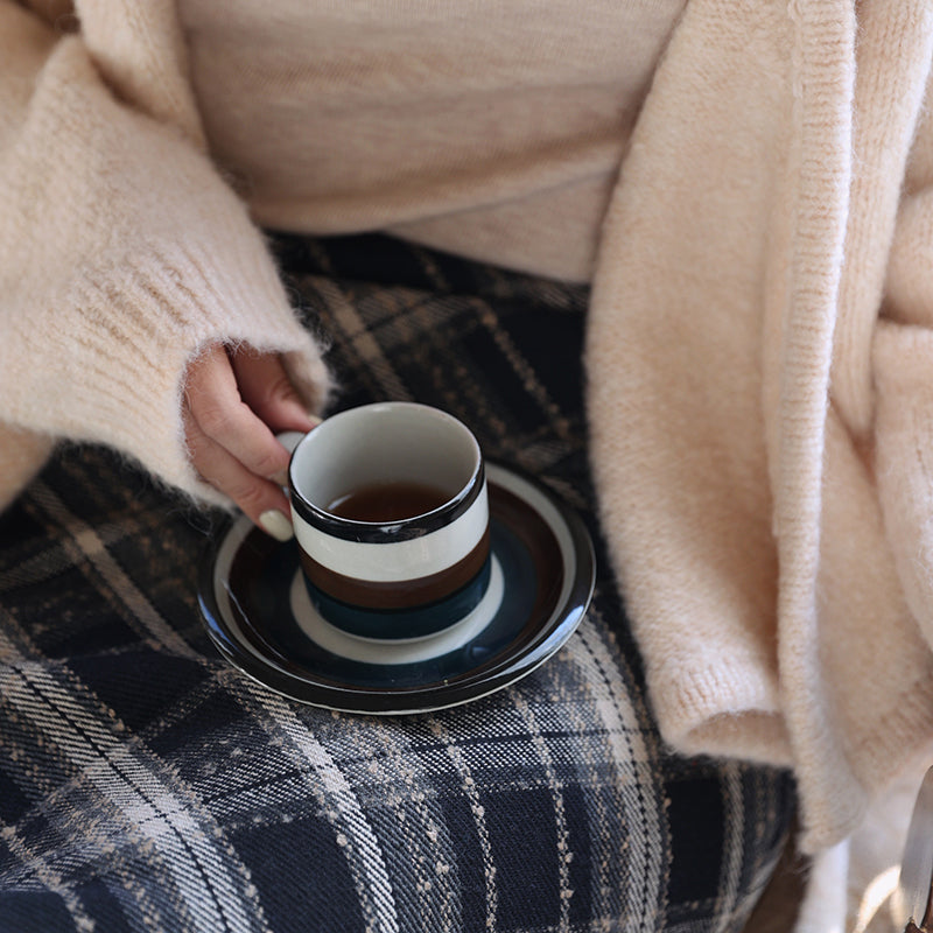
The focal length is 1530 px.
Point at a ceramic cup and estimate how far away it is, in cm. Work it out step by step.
Location: (391, 519)
Edges: (374, 405), (407, 638)
Apparent size = √((407 - 374)² + (638 - 405)²) = 235 px
Physical size ≈ 8.8 cm
Distance = focal length × physical size / apparent size = 1530 × 8.8 / 235 = 57.3 cm
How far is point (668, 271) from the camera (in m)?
0.637
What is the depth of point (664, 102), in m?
0.606
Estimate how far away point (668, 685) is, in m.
0.583
